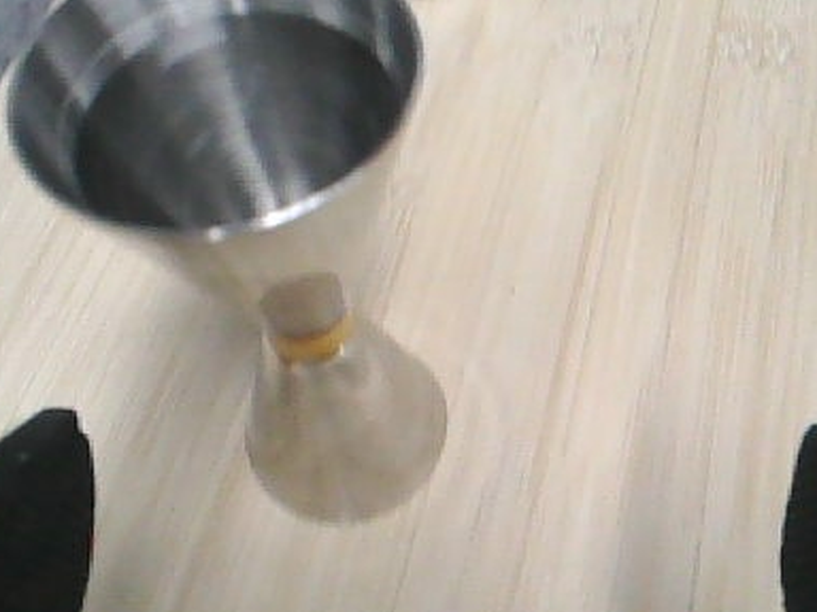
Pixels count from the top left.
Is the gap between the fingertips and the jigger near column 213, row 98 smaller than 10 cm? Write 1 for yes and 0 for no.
1

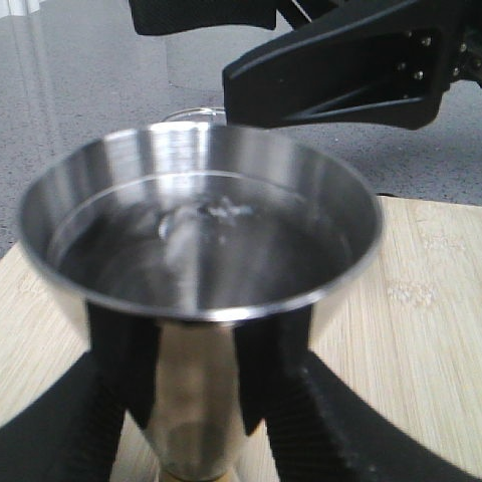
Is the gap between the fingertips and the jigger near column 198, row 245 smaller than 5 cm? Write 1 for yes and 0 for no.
1

